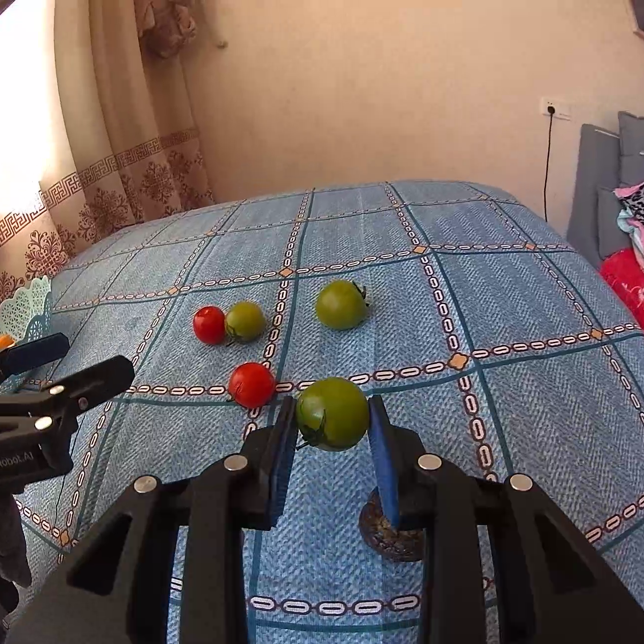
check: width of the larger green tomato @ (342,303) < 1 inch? No.
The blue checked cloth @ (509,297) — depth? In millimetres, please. Around 214 millimetres.
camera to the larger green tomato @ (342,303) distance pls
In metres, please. Around 0.204 metres.
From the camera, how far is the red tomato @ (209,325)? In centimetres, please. Around 21.3 centimetres.
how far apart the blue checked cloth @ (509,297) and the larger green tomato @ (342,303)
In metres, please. Around 0.135 metres.
